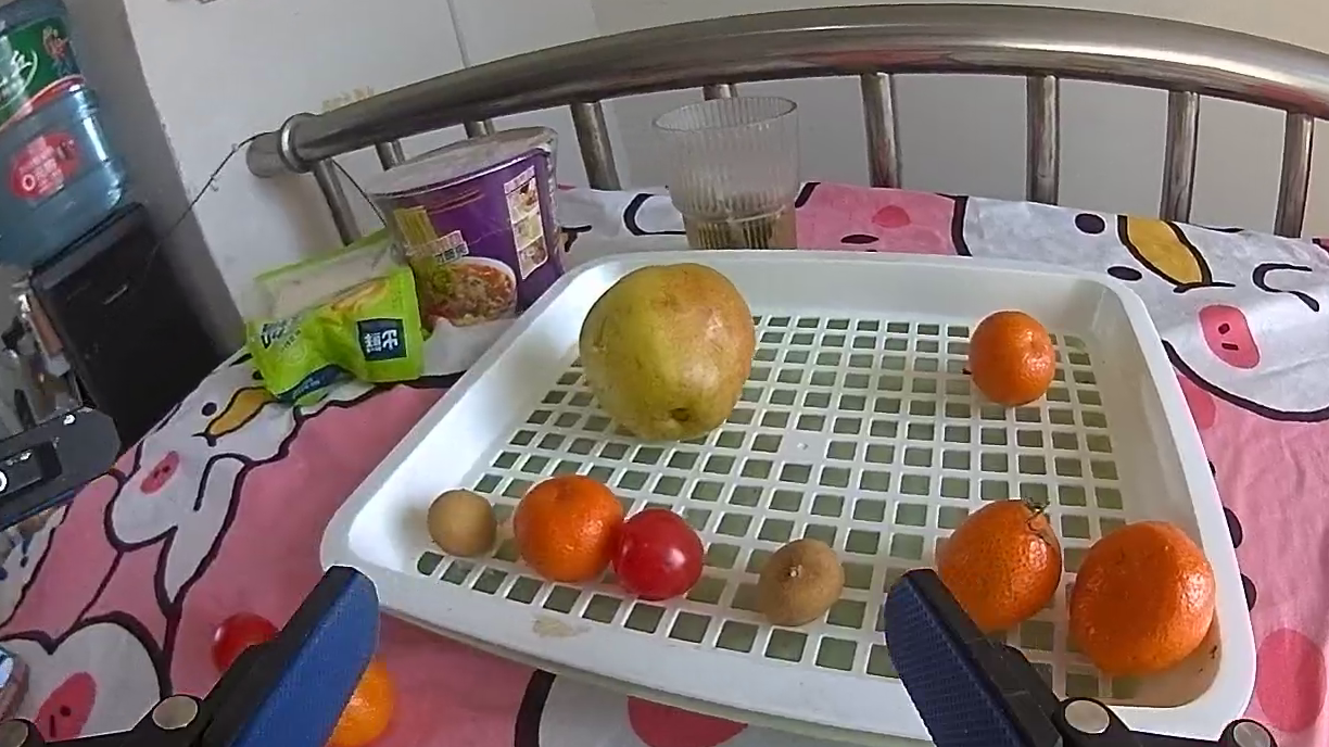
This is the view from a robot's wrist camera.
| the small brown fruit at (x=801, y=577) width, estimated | 27 mm |
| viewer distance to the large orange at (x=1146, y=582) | 127 mm |
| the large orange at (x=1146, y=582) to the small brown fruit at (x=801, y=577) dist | 99 mm |
